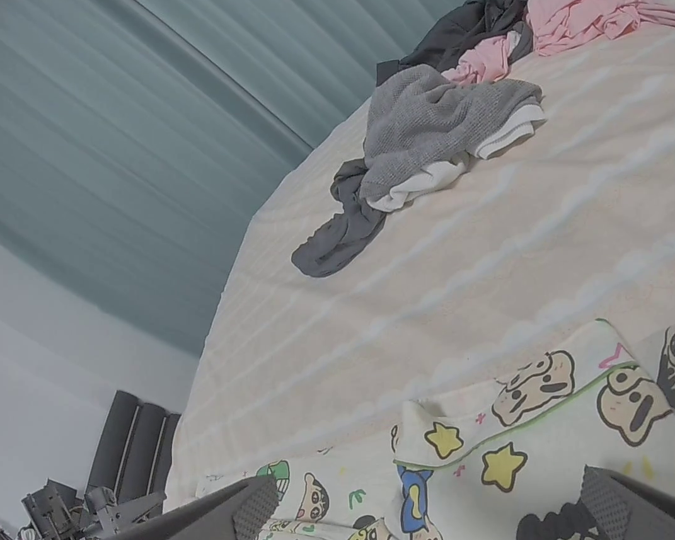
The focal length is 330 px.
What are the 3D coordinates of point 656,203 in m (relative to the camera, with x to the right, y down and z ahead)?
(0.195, -0.051, 0.143)

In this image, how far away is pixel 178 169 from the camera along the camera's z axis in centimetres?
157.1

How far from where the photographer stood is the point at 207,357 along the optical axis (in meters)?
0.774

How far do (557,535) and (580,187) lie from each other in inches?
9.05

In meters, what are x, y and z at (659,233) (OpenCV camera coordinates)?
(0.185, -0.029, 0.133)

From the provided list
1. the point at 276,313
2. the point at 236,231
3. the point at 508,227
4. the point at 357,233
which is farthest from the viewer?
the point at 236,231

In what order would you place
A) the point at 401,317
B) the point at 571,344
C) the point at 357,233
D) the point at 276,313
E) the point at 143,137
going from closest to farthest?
1. the point at 571,344
2. the point at 401,317
3. the point at 357,233
4. the point at 276,313
5. the point at 143,137

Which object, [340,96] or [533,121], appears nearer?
[533,121]

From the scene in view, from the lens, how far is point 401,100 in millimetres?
368

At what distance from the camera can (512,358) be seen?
0.572 feet

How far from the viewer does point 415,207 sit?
0.373 metres

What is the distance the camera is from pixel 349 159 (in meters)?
0.734

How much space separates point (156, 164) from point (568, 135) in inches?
69.08

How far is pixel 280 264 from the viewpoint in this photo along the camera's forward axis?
0.673 meters

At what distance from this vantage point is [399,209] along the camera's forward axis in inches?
15.81

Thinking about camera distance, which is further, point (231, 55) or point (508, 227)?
point (231, 55)

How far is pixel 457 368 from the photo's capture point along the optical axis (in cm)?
20.3

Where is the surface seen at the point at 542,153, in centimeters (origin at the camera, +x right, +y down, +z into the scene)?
(18.2, -11.5, 25.7)

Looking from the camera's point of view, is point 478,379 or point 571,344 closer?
point 571,344

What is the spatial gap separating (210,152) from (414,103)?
1411 millimetres

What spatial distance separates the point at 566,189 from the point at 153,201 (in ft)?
6.161

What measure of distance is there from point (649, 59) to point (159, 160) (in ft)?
5.906

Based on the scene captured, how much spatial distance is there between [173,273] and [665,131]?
7.123ft
